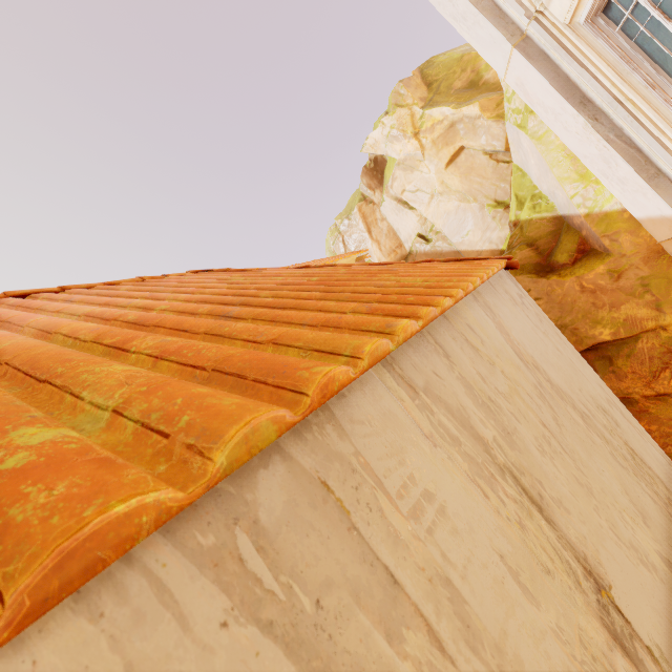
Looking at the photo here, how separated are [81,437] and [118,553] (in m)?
0.30

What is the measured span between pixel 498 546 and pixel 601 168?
682 centimetres

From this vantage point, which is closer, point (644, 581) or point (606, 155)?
point (644, 581)

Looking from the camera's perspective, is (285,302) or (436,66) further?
(436,66)

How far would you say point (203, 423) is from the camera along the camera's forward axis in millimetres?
633

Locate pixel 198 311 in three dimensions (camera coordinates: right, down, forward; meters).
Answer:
(-0.75, -0.13, 1.83)

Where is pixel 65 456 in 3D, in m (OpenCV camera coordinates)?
(-0.44, 0.20, 0.55)

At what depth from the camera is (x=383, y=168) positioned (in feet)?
64.2

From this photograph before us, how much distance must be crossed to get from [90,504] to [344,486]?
1.60 ft

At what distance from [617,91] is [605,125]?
42 centimetres

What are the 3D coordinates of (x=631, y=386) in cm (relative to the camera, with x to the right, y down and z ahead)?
(706, 122, 802)

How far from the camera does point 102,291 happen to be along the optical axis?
304 centimetres

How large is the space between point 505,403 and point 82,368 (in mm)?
1678

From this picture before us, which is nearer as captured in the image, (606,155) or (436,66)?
(606,155)

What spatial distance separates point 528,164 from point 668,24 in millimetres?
6331

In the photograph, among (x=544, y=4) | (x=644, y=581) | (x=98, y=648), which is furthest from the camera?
(x=544, y=4)

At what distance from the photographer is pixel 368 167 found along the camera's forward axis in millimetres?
19812

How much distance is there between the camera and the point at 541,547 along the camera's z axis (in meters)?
1.11

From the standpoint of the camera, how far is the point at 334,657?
22.1 inches

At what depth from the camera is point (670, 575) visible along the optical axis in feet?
5.45

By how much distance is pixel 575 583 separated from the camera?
1119mm

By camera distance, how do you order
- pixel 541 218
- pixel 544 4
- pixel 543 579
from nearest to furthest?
pixel 543 579 → pixel 544 4 → pixel 541 218

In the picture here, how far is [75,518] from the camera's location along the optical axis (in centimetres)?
42
